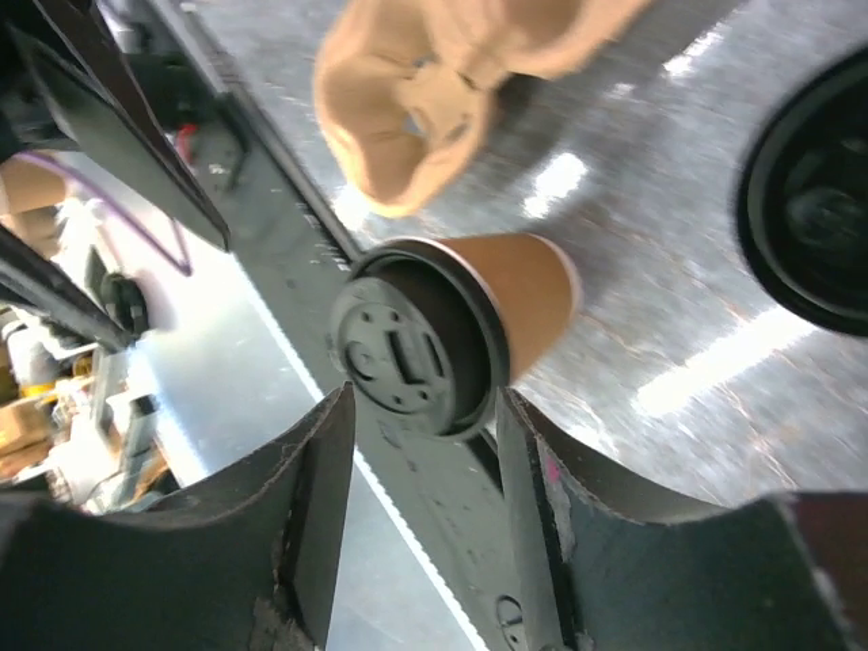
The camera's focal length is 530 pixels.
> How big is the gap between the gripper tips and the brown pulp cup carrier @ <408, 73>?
8.6 inches
